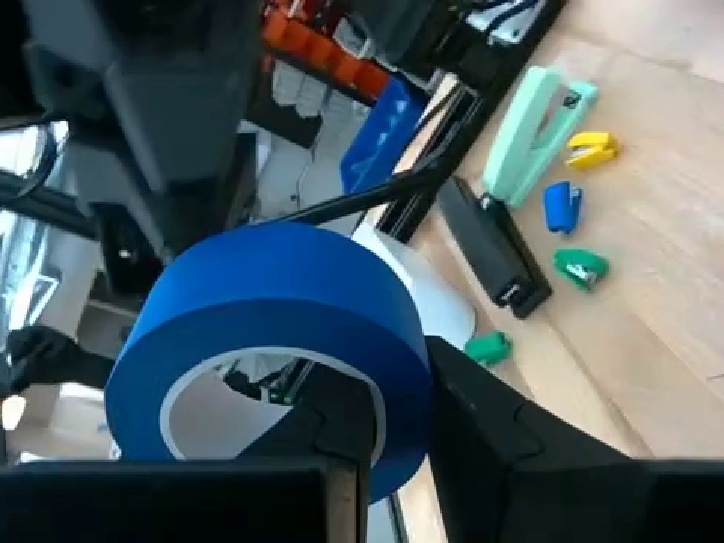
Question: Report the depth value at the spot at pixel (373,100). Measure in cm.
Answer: 259.7 centimetres

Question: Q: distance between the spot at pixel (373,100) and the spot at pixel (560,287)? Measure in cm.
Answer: 239.9 centimetres

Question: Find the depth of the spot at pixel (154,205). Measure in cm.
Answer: 11.7 centimetres

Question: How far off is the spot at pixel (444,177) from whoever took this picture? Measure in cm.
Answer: 59.0 centimetres

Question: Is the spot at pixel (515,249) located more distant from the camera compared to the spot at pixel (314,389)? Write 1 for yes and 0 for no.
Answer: 1

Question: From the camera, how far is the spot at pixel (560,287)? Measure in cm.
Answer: 38.2 centimetres

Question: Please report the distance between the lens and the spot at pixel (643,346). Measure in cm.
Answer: 30.5 centimetres

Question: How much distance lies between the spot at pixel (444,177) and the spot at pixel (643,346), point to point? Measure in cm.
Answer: 33.5 centimetres

